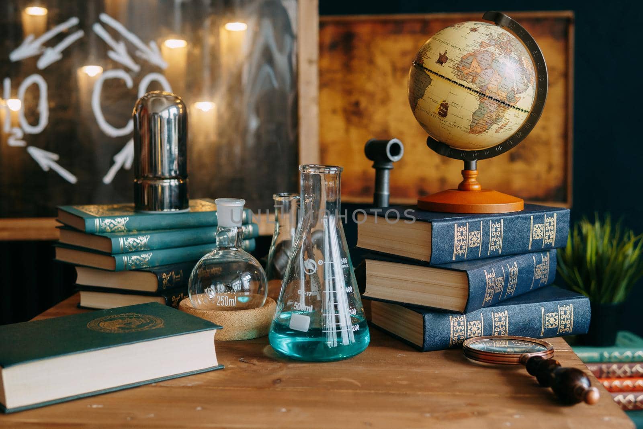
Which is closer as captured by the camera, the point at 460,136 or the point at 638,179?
the point at 460,136

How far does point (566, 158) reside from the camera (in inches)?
77.9

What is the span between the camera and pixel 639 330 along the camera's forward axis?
2.10m

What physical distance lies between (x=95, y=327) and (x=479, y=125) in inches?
23.0

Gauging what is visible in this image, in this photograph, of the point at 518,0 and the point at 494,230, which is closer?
the point at 494,230

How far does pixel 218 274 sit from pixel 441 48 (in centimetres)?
45

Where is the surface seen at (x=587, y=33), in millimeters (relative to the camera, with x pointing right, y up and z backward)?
(937, 637, -2016)

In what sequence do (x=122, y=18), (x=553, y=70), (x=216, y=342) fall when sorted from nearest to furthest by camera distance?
(x=216, y=342) < (x=122, y=18) < (x=553, y=70)

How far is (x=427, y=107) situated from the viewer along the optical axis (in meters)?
0.84

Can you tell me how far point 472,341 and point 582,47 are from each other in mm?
1636

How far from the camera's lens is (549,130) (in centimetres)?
198

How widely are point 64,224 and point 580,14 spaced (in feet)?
6.03

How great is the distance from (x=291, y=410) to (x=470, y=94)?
19.3 inches

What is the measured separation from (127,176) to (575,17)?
1609 millimetres

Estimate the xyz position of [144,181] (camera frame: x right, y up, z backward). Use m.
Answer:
(-0.32, 0.06, -1.03)

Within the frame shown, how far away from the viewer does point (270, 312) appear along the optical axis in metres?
0.82

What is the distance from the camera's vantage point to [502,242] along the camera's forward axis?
0.82 metres

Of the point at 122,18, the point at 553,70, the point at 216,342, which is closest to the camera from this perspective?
the point at 216,342

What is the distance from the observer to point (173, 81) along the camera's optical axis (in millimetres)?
1577

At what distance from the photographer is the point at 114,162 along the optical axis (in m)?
1.58

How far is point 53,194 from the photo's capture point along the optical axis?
5.14ft

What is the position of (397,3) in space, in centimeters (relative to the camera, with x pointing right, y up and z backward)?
(27, 76, -206)

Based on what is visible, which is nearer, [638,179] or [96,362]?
[96,362]
